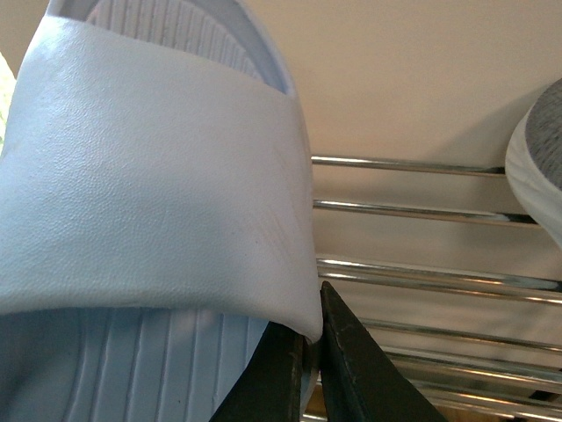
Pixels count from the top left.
Give me the range from the camera to the point at (312, 258).
[1] 0.052 meters
[2] 0.084 meters
2
Is the point at (171, 68) less than 0.04 meters away from where the picture was taken?
[1] No
[2] Yes
1
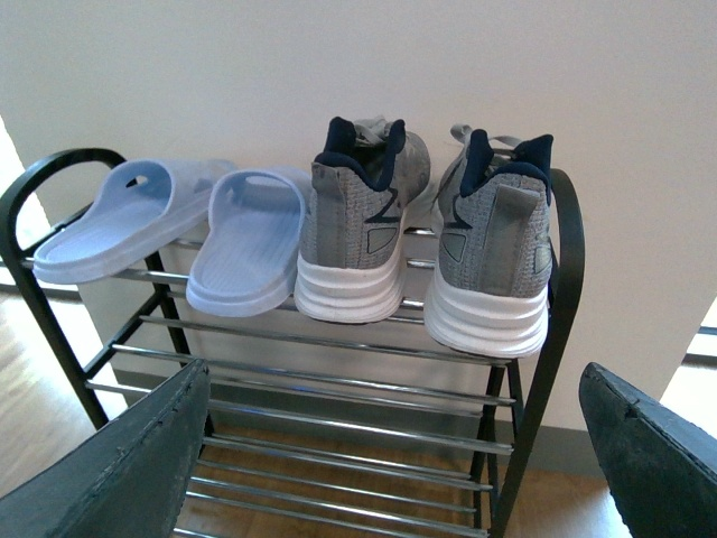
Give me the range from the camera to the point at (120, 192).
[1] 0.962 meters
[2] 0.454 meters
2
Is the point at (565, 266) less than 0.5 meters away from where the picture was taken?
[1] Yes
[2] No
1
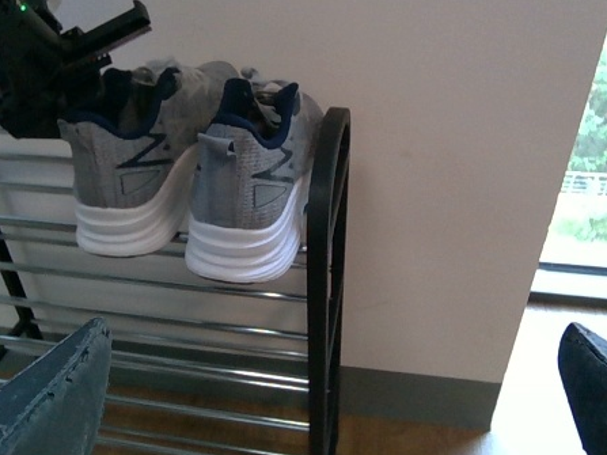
Give me the range from the camera to the point at (547, 336).
[1] 4.834 meters
[2] 1.759 meters
[3] 2.916 meters
[4] 1.062 meters
4
Is the point at (550, 208) less than 0.3 meters away from where the picture was taken?
[1] No
[2] Yes
1
